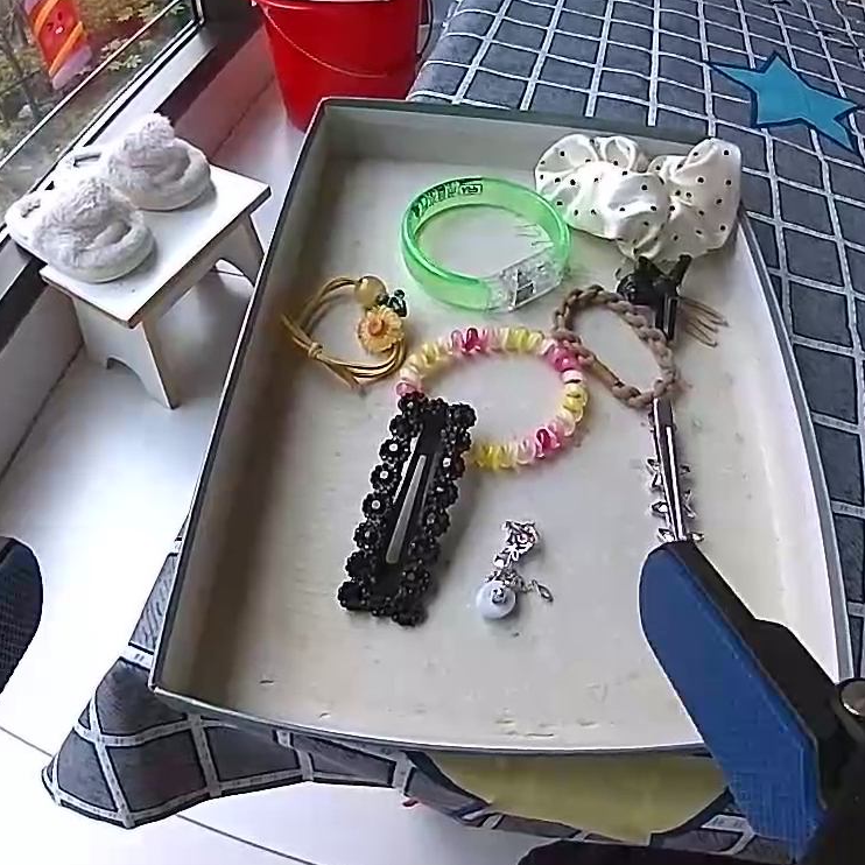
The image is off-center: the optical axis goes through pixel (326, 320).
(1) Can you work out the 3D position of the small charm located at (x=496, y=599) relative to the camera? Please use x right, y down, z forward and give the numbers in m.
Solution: (0.049, 0.083, 0.214)
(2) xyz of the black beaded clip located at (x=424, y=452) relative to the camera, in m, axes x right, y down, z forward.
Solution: (0.029, 0.040, 0.243)
